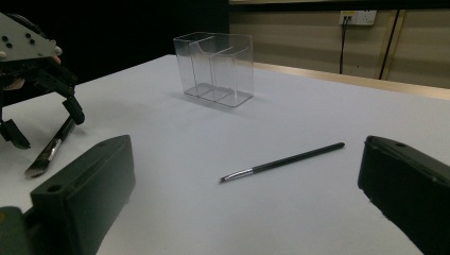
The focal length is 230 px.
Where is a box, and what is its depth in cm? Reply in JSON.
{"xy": [214, 55], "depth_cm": 34.2}
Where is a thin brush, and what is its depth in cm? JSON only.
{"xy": [36, 170], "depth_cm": 26.7}
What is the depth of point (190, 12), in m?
1.104
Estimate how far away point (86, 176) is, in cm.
6.0
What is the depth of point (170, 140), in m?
0.311
